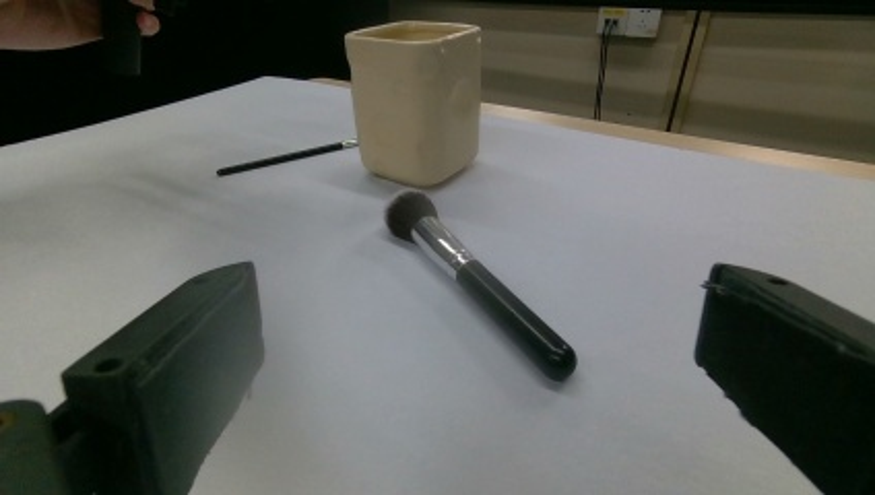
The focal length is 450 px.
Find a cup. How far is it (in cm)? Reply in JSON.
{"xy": [413, 56], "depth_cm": 29.4}
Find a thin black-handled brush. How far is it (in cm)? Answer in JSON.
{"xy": [413, 223], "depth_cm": 28.3}
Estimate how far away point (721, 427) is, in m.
0.176
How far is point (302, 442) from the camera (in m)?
0.178
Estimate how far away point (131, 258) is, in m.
0.288
